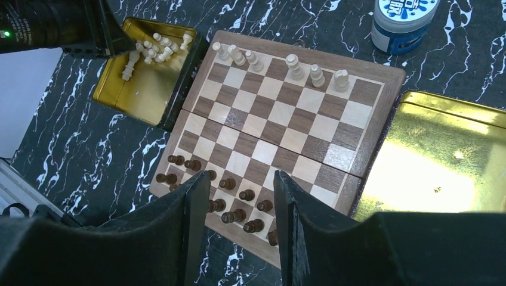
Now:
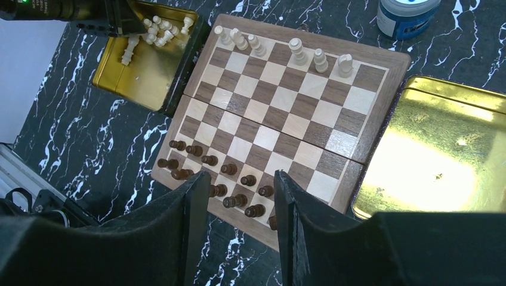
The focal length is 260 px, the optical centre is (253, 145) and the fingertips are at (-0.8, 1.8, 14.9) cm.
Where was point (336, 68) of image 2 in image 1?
[333, 83]
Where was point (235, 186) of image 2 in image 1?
[233, 200]
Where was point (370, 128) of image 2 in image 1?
[368, 142]
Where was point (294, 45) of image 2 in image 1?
[291, 61]
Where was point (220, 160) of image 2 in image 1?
[219, 175]
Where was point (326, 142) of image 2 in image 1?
[324, 156]
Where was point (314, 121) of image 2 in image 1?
[311, 135]
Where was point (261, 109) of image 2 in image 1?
[259, 123]
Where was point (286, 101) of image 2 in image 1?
[284, 115]
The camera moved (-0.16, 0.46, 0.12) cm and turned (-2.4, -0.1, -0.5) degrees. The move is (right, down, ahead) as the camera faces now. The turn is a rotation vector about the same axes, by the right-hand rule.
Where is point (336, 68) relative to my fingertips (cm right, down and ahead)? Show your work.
In image 1: (333, 83)
Lens distortion: small
With the camera's turn undone = (333, 83) rotated by (2.4, 0.1, 0.5) degrees = (335, 72)
Parallax in y = 72 - 68 = 4 px, too small to triangulate
Estimated depth ≈ 33.5 cm
Right of the camera = (x - centre x) × depth / focal length = (336 - 253) × 33.5 / 260 = 10.7 cm
Down from the camera = (y - centre y) × depth / focal length = (68 - 145) × 33.5 / 260 = -9.9 cm
From the fingertips = (right, down, depth) - fingertips = (10.7, -9.9, 33.5) - (-0.8, 1.8, 14.9) = (11.5, -11.7, 18.6) cm
Between the fingers? no
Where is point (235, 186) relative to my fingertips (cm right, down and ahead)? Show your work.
In image 1: (233, 200)
Lens distortion: small
With the camera's turn undone = (233, 200) rotated by (2.4, 0.1, 0.5) degrees = (233, 189)
Parallax in y = 189 - 186 = 3 px, too small to triangulate
Estimated depth ≈ 36.1 cm
Right of the camera = (x - centre x) × depth / focal length = (235 - 253) × 36.1 / 260 = -2.5 cm
Down from the camera = (y - centre y) × depth / focal length = (186 - 145) × 36.1 / 260 = 5.7 cm
From the fingertips = (right, down, depth) - fingertips = (-2.5, 5.7, 36.1) - (-0.8, 1.8, 14.9) = (-1.7, 3.9, 21.2) cm
Between the fingers? no
